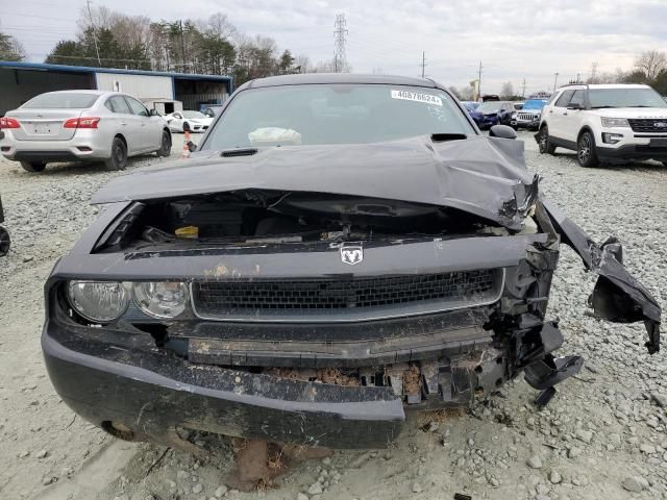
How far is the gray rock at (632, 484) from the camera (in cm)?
204.1
